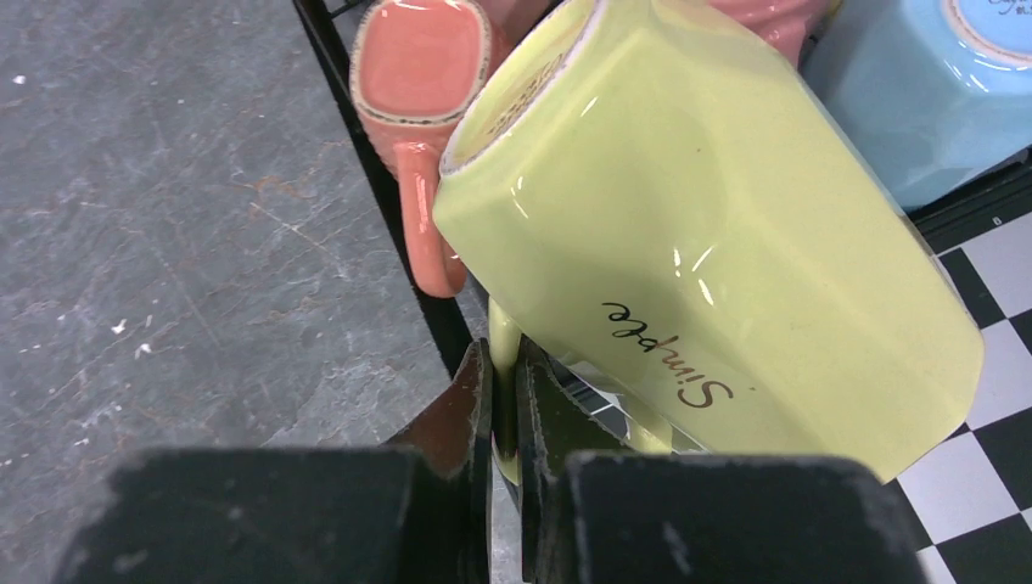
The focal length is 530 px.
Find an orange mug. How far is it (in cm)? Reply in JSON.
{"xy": [431, 48], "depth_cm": 15.5}
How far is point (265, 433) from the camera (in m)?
0.315
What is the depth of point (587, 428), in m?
0.085
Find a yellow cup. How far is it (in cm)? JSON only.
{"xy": [676, 230], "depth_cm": 8.6}
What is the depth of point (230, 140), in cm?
33.9
